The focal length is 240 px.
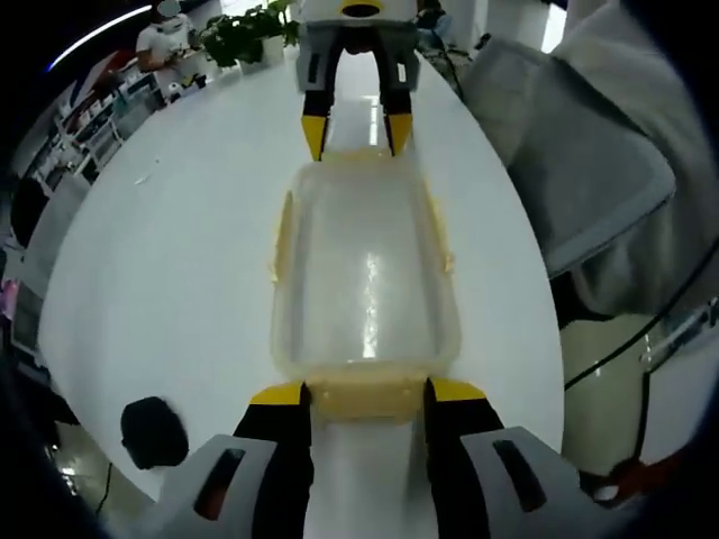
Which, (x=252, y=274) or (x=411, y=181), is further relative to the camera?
(x=411, y=181)

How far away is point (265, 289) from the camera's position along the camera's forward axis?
0.178 meters

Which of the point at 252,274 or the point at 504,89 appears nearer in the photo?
the point at 252,274

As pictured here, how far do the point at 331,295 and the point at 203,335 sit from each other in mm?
116

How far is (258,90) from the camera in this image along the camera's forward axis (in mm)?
401

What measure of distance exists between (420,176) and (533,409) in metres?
0.240

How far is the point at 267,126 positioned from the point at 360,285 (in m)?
0.303

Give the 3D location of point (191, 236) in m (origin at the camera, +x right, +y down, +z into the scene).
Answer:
(-0.188, -0.038, 0.206)

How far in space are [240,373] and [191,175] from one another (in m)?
0.289

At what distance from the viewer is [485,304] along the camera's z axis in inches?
6.61

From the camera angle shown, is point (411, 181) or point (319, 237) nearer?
point (319, 237)

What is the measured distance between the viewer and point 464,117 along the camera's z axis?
0.983 ft

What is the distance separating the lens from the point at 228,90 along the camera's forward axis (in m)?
0.451

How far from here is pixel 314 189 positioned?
0.715ft

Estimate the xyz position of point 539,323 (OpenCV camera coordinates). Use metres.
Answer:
(0.146, 0.044, 0.157)

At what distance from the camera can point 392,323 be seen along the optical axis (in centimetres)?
16.3

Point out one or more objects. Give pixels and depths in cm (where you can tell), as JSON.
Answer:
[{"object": "white round worktop", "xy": [169, 292], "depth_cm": 17.7}, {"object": "clear plastic food container", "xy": [365, 281]}, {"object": "chair", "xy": [595, 180]}]

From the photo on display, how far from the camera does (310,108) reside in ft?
0.534
